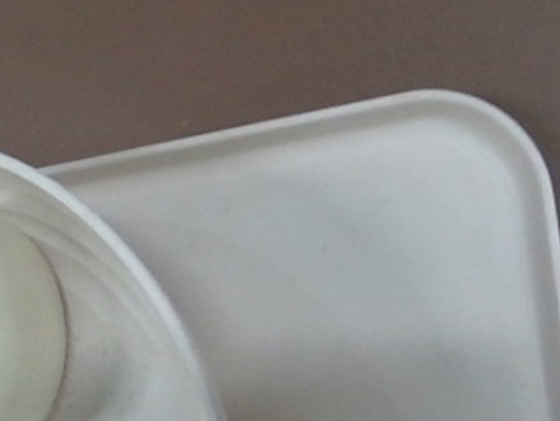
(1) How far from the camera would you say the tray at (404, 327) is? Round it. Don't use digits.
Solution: Twenty-one centimetres
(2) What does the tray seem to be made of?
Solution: Plastic, it seems
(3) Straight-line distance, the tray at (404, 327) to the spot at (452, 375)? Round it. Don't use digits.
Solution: Two centimetres
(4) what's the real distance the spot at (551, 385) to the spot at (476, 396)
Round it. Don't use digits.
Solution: Two centimetres
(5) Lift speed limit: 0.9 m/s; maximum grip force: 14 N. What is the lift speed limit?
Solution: 0.9 m/s
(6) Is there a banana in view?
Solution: No, there isn't
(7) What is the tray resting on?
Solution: A plain brown surface
